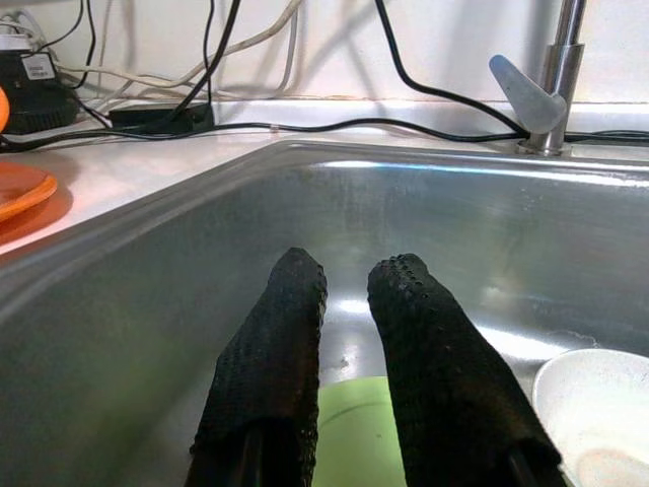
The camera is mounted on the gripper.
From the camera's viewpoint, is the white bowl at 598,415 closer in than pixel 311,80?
Yes.
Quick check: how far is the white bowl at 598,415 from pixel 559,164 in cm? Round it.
19 cm.
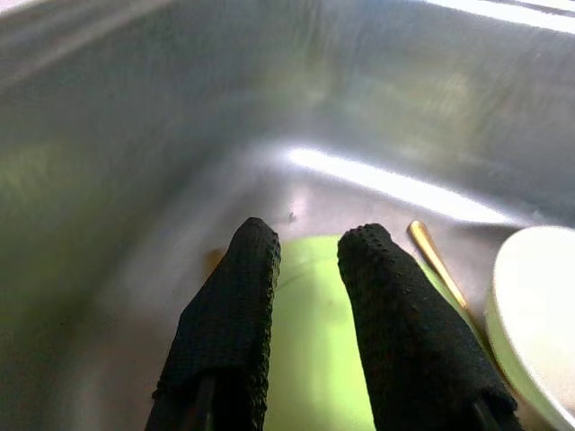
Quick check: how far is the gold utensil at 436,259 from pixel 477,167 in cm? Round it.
9 cm.
